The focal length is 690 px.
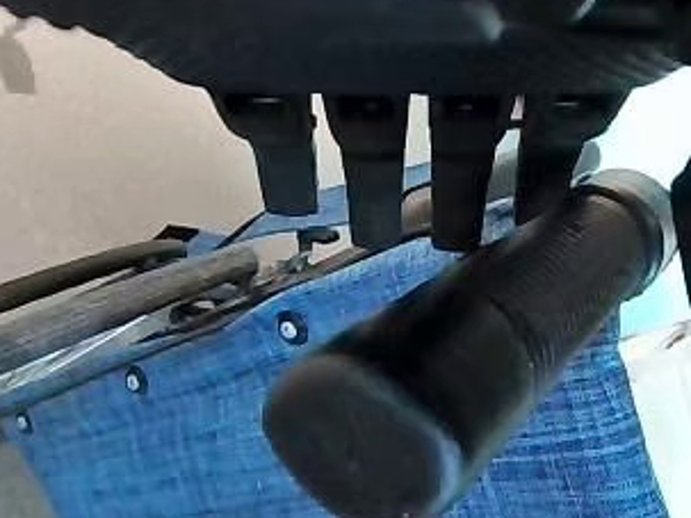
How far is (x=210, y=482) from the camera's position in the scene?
0.326 meters

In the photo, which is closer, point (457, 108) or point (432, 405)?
point (432, 405)

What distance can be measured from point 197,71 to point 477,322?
41 millimetres

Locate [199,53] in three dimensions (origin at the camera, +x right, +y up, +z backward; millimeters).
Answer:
(-14, 20, -74)

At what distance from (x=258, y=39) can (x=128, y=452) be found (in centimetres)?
32.9

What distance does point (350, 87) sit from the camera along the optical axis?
8.2cm

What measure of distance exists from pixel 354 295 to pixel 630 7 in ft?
0.607

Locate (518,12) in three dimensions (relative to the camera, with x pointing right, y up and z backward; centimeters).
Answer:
(1.6, 2.2, -6.2)

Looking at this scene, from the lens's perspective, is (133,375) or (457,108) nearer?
(457,108)

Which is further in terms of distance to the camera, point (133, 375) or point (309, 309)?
point (133, 375)

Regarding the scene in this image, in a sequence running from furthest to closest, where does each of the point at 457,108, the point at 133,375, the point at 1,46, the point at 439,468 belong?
the point at 1,46 > the point at 133,375 > the point at 457,108 > the point at 439,468

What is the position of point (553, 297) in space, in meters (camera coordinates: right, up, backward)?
(0.027, -0.005, -0.088)

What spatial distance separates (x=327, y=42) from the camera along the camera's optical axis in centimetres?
7.0

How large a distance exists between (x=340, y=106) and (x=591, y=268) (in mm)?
43

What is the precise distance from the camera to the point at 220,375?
1.024 ft

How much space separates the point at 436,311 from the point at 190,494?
0.295 meters

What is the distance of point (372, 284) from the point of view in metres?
0.231

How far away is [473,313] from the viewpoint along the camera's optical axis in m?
0.077

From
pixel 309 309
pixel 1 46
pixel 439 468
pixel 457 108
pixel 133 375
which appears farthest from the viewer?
pixel 1 46

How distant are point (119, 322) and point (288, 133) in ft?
0.774

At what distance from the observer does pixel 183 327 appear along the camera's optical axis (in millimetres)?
319

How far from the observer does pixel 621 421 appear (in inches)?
8.17

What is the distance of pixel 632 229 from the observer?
0.114 m
